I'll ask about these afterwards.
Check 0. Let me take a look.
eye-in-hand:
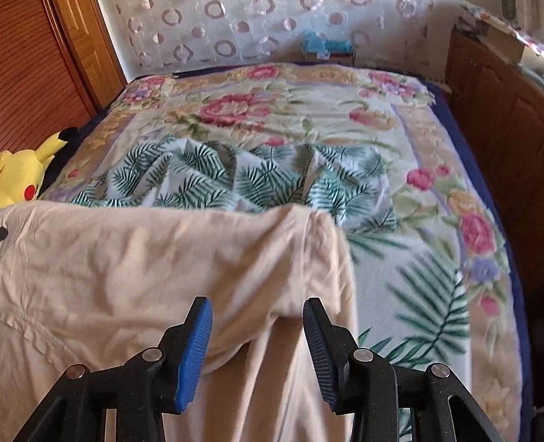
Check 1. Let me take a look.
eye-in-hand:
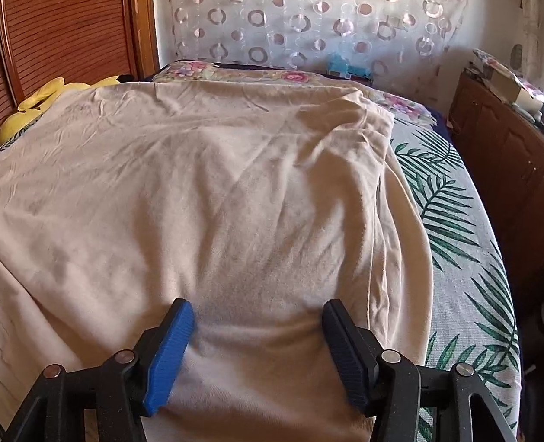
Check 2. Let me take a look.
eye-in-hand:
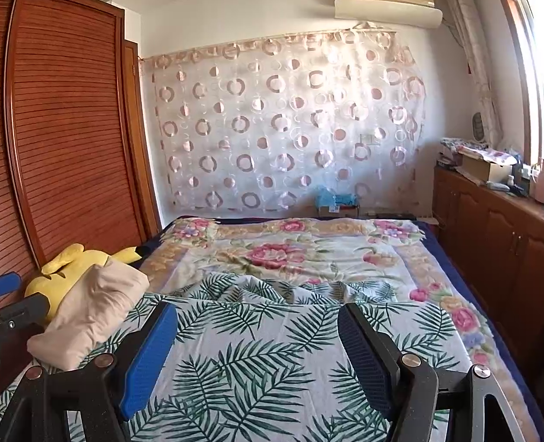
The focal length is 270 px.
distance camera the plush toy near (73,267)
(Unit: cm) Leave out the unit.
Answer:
71.4
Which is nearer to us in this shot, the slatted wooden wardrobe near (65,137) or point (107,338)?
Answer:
point (107,338)
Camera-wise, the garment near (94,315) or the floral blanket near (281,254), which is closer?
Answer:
garment
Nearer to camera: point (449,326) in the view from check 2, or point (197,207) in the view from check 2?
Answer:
point (449,326) in the view from check 2
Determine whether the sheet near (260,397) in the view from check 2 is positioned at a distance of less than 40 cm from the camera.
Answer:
yes
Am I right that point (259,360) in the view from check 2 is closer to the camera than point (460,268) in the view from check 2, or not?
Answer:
yes
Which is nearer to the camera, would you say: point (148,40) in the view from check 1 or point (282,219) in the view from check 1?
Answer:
point (282,219) in the view from check 1
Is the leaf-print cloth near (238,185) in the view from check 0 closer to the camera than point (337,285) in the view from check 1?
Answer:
no
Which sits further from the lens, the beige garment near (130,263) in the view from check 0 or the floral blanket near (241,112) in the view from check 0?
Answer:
floral blanket
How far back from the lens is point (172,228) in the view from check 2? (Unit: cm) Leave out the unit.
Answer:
146.8
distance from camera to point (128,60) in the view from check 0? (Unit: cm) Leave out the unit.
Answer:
163.5
